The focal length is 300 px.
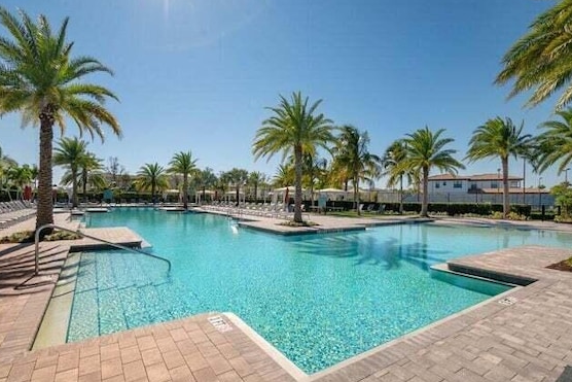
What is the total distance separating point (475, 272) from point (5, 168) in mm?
43561

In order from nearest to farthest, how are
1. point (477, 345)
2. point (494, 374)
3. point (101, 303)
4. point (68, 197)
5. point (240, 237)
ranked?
point (494, 374)
point (477, 345)
point (101, 303)
point (240, 237)
point (68, 197)

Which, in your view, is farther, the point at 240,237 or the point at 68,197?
the point at 68,197

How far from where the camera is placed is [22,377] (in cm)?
312

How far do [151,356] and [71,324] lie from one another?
278cm

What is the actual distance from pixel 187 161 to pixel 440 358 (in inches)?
1616

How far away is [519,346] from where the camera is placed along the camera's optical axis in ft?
12.2

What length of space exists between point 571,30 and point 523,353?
8.34m

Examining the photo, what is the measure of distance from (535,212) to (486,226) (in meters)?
9.82

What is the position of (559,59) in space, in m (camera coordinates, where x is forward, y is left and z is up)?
(8.15, -7.51, 3.61)

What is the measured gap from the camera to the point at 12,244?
1086cm

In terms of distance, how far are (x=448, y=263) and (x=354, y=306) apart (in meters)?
4.22

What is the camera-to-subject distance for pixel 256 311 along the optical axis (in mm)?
6229

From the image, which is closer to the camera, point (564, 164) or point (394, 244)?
point (394, 244)

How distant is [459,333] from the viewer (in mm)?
4113

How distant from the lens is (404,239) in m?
15.7

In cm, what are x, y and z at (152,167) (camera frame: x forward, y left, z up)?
(4747, 2025, 355)

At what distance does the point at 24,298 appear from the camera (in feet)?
18.1

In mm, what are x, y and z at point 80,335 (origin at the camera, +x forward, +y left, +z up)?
(4976, 3299, -2328)

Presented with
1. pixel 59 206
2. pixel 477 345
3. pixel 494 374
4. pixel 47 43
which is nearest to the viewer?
pixel 494 374

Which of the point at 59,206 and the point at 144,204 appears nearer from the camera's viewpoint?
the point at 59,206

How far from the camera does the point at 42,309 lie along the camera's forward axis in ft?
16.5

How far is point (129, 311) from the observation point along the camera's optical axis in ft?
19.8
